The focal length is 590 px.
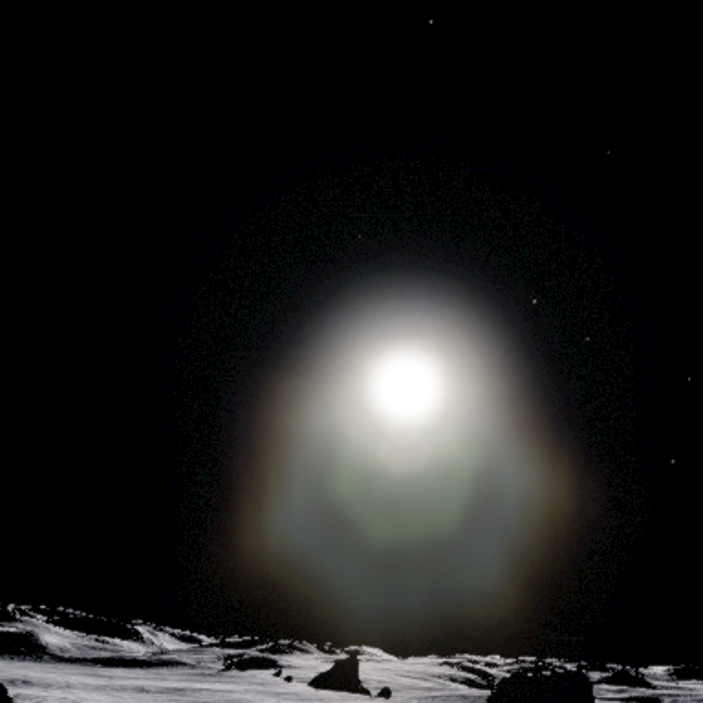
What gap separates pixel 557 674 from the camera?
5938 cm

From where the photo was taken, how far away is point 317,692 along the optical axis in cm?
6934

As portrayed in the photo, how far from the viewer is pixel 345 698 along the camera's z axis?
6223 cm

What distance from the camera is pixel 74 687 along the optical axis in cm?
5773

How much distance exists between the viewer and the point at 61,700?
42.3 m
